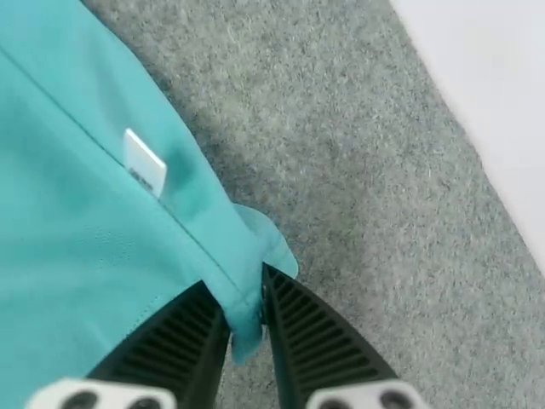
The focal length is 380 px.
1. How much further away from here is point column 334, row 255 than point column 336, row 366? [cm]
13.7 cm
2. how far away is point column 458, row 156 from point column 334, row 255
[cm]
12.3 cm
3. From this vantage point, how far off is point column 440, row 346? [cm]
26.1 cm
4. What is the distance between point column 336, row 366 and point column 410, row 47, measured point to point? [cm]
22.7 cm
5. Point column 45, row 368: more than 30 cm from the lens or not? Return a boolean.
false
